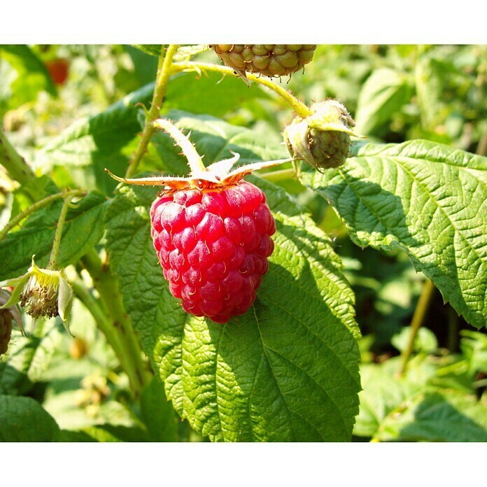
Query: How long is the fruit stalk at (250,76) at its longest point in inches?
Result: around 1 inch
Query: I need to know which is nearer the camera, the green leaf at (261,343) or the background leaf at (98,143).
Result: the green leaf
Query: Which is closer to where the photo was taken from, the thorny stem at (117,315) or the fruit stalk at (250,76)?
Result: the fruit stalk
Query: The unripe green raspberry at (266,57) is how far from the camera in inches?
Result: around 6 inches
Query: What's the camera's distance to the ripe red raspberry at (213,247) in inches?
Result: around 6 inches
